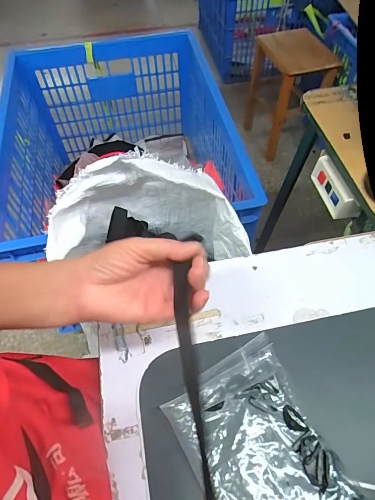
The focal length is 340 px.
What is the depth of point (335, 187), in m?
0.579
